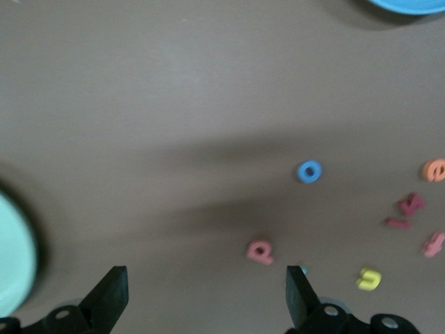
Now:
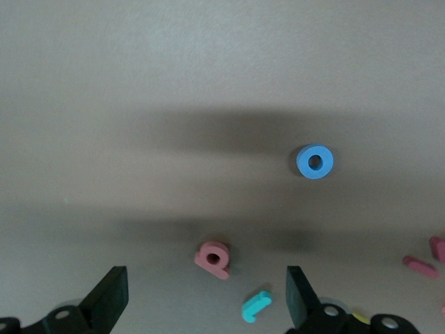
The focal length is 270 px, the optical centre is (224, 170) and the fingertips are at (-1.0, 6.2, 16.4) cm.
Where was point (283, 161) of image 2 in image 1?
[288, 175]
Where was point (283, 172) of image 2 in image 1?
[290, 183]
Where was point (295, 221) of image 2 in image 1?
[306, 214]
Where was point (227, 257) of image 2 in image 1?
[270, 248]
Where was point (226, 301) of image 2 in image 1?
[274, 281]
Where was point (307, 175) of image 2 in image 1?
[306, 181]
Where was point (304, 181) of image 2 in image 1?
[304, 185]
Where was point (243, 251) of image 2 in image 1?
[279, 241]
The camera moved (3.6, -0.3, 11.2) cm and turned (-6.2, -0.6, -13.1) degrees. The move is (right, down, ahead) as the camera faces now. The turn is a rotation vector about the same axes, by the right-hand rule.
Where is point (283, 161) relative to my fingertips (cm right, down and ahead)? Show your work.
Match in image 1: (288, 175)
Lens distortion: small
Without the rotation = (288, 175) rotated by (6.2, 0.6, 13.1) degrees = (292, 161)
Disparity in x = 292 - 283 = 9 px, too small to triangulate
Depth by eye ≈ 20.0 cm
Right of the camera = (x - centre x) × depth / focal length = (283 - 224) × 20.0 / 270 = 4.4 cm
Down from the camera = (y - centre y) × depth / focal length = (161 - 170) × 20.0 / 270 = -0.7 cm
Offset = (right, down, depth) - fingertips = (4.4, -0.7, 20.0) - (-1.0, 6.2, 16.4) = (5.4, -6.9, 3.6) cm
Between the fingers? no
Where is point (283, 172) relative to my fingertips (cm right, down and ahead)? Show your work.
Match in image 1: (290, 183)
Lens distortion: small
Without the rotation = (290, 183) rotated by (6.2, 0.6, 13.1) degrees = (291, 169)
Disparity in x = 291 - 283 = 8 px, too small to triangulate
Depth by eye ≈ 20.3 cm
Right of the camera = (x - centre x) × depth / focal length = (283 - 224) × 20.3 / 270 = 4.4 cm
Down from the camera = (y - centre y) × depth / focal length = (172 - 170) × 20.3 / 270 = 0.2 cm
Offset = (right, down, depth) - fingertips = (4.4, 0.2, 20.3) - (-1.0, 6.2, 16.4) = (5.4, -6.0, 3.9) cm
Between the fingers? no
